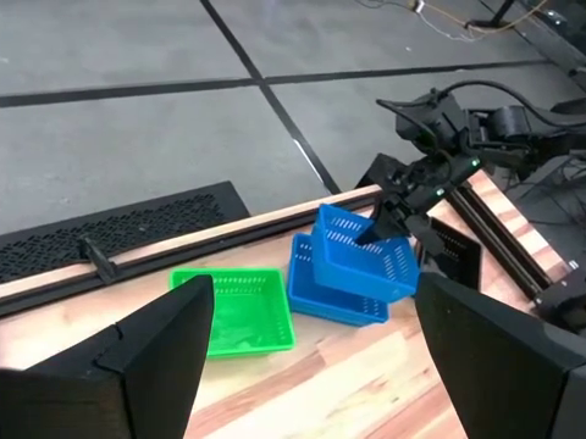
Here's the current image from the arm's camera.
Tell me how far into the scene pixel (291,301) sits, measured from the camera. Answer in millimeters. Somewhere near 571 mm.
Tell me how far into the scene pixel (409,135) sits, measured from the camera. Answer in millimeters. Somewhere near 525 mm.
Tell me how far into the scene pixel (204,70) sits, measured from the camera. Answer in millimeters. Somewhere near 2313 mm.
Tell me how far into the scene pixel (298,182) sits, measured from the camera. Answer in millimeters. Somewhere near 2028 mm.
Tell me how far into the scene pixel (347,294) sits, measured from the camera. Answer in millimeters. Somewhere near 620 mm.
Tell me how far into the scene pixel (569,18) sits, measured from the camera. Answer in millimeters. Somewhere near 4433 mm.
